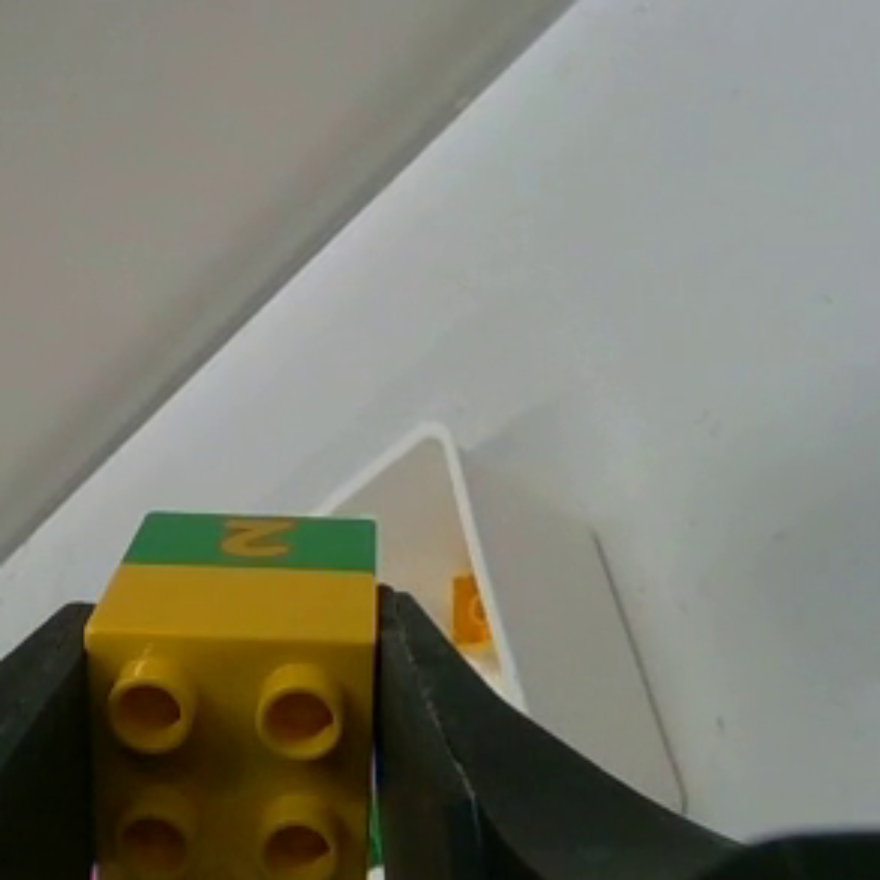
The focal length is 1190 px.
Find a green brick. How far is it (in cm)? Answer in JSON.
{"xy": [247, 542], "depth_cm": 15.1}
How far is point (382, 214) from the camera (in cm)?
64.0
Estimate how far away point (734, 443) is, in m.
0.424
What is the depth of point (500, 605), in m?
0.364
